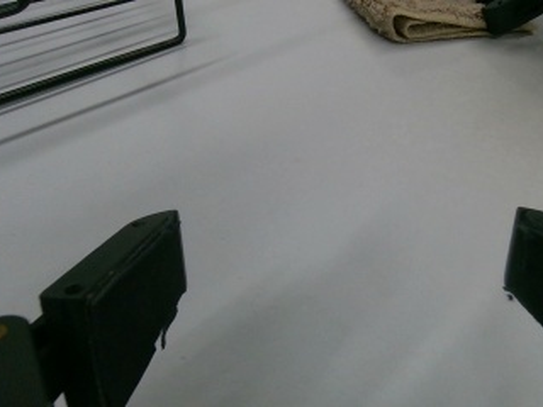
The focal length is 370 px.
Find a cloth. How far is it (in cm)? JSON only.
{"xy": [406, 21], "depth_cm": 23.7}
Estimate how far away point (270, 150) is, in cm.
18.0
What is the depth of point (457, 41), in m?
0.256
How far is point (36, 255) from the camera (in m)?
0.138
